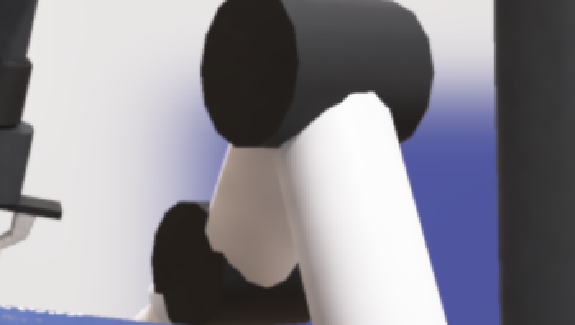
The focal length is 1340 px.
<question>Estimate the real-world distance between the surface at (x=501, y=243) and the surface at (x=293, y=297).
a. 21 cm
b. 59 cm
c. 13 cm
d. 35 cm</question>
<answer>b. 59 cm</answer>
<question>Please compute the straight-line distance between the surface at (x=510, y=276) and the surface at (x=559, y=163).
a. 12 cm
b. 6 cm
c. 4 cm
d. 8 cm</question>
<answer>c. 4 cm</answer>
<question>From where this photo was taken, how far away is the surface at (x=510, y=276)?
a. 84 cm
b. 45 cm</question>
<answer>b. 45 cm</answer>
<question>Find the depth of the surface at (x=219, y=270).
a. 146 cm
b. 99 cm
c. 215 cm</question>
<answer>b. 99 cm</answer>
